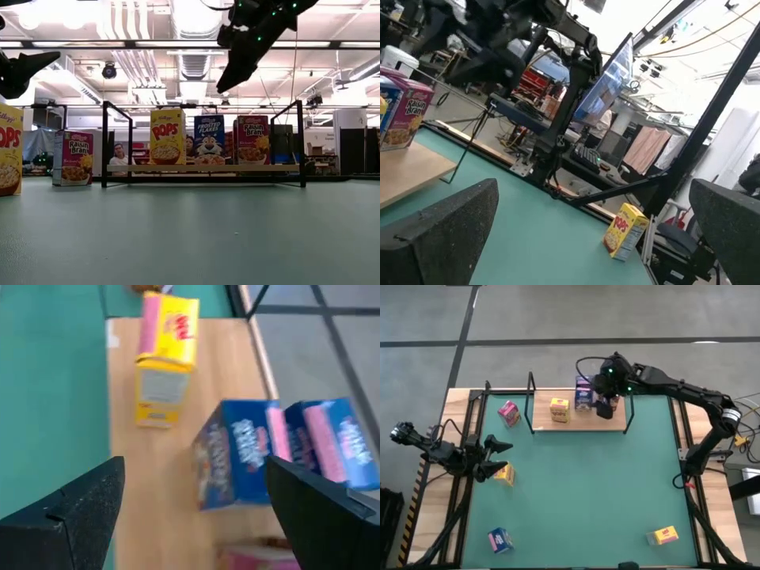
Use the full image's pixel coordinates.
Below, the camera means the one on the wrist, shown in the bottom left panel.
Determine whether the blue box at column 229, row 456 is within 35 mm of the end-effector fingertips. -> Nope
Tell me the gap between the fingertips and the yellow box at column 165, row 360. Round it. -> approx 0.11 m
